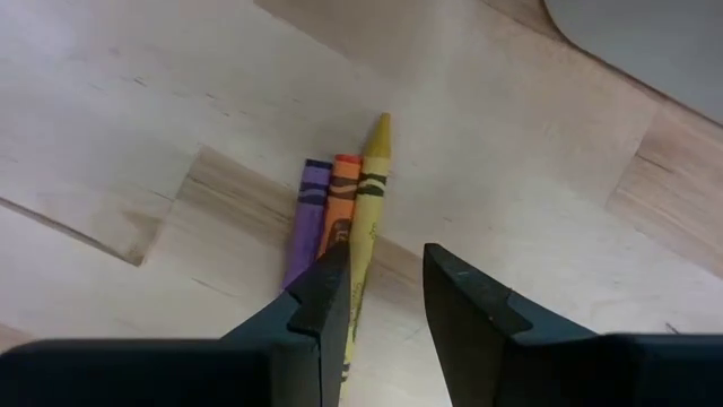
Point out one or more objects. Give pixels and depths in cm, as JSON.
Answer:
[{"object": "table", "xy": [125, 126], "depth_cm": 10.8}]

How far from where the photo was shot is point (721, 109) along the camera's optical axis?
0.401 feet

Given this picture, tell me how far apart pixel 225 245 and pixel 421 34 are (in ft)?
0.295

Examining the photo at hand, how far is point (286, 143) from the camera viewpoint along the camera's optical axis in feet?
0.370

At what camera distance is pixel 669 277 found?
13.1cm

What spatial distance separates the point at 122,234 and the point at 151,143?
0.029 meters

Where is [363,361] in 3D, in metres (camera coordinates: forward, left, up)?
(0.123, -0.001, -0.053)

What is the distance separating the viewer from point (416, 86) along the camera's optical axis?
115mm

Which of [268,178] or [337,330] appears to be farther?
[268,178]

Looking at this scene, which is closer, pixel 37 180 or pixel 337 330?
pixel 337 330

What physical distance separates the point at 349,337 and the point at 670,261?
0.387 ft

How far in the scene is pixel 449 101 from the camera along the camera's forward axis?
117 mm

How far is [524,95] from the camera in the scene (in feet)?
0.390

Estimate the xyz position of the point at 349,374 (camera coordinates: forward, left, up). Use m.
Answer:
(0.123, 0.003, -0.058)

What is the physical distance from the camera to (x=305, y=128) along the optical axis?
0.371ft

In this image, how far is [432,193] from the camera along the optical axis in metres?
0.119

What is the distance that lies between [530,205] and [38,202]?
0.503 ft
